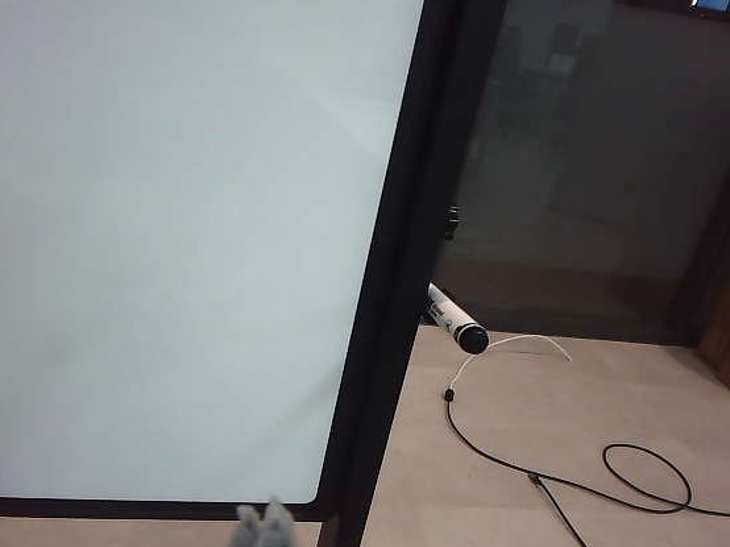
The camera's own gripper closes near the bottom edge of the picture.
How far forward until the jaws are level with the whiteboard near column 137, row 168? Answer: 24.8 centimetres along the approach axis.
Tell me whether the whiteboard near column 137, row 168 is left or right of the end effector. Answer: Confirmed: left.
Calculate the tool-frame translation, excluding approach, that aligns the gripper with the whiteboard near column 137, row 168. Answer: It's 9.2 centimetres to the left and 2.8 centimetres down in the gripper's frame.
